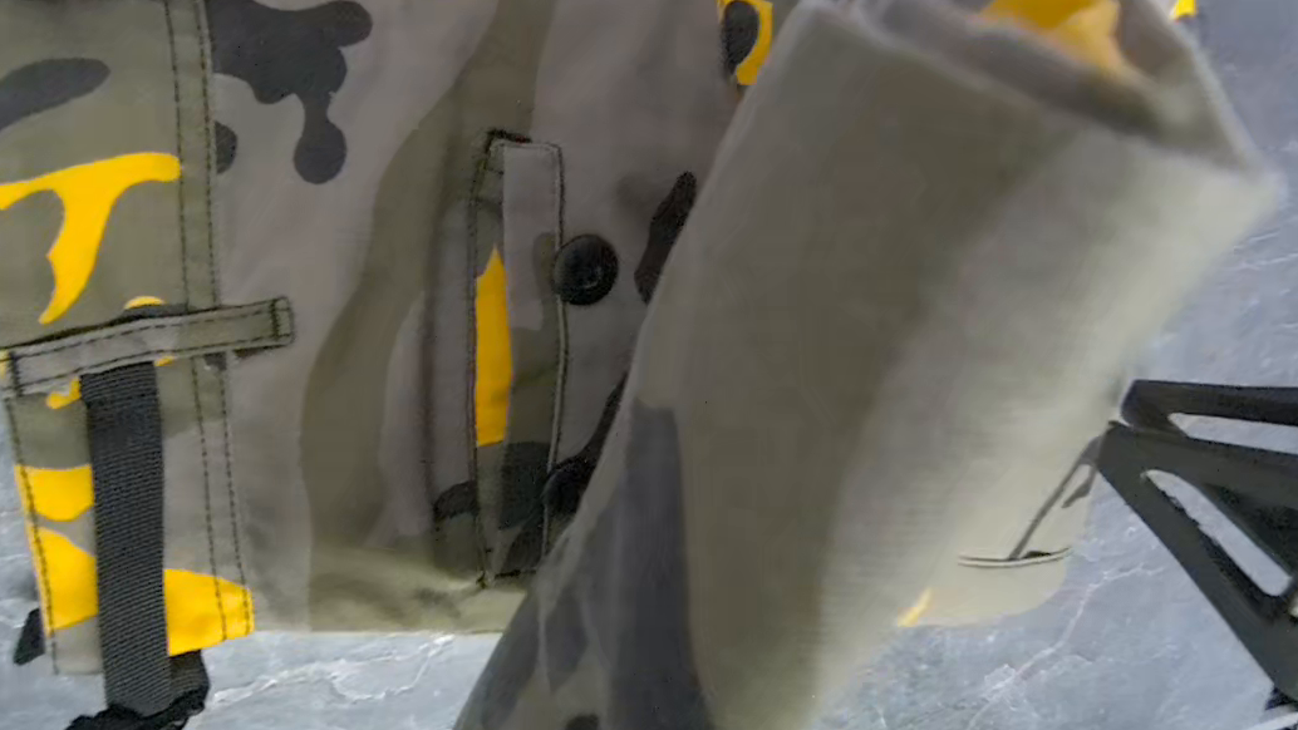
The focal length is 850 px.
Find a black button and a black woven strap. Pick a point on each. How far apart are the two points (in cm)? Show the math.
Black button: pixel (584, 261), depth ≈ 22.9 cm
Black woven strap: pixel (123, 393), depth ≈ 20.4 cm
Offset in the image plane ≈ 11.5 cm
Depth offset = 22.9 − 20.4 = 2.5 cm
Distance = √(offset in the image plane² + depth offset²) = √(11.5² + 2.5²) = 11.8 cm
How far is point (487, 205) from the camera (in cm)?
22.3
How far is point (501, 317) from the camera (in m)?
0.23
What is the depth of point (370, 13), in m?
0.21
